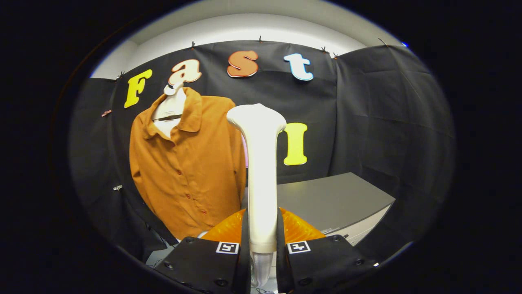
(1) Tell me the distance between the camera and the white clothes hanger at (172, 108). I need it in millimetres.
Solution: 324 mm
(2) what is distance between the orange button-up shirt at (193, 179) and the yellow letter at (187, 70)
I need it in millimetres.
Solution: 792 mm
